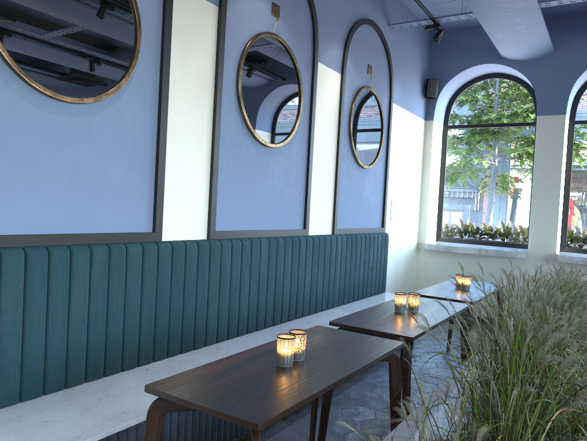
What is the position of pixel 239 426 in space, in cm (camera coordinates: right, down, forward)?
(-31, 116, 287)

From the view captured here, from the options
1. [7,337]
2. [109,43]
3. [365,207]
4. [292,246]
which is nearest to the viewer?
[7,337]

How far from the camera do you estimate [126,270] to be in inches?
108

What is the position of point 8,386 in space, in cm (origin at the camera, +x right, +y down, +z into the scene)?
(-125, 73, 223)

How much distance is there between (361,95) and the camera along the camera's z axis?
17.2 ft

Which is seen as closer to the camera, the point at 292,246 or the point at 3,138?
the point at 3,138

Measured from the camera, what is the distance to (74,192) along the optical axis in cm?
253

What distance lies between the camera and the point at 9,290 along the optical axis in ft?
7.25

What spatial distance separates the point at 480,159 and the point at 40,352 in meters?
6.28

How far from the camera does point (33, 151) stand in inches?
92.4

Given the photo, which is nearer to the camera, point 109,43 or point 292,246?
point 109,43

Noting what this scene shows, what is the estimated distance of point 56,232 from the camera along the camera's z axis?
8.09ft

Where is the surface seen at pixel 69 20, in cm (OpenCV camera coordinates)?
(-108, -96, 244)

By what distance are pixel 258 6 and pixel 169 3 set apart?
926 millimetres

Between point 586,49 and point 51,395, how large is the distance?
652 cm

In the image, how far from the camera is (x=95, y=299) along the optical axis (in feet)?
8.49

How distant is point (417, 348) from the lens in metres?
5.28

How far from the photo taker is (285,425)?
3249 mm

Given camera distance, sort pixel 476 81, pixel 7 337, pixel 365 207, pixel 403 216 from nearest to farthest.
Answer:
pixel 7 337
pixel 365 207
pixel 403 216
pixel 476 81

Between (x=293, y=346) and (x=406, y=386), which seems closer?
(x=293, y=346)

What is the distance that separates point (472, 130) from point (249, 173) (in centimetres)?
458

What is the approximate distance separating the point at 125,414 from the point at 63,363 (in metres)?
0.47

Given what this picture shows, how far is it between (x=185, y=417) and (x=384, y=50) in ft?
15.0
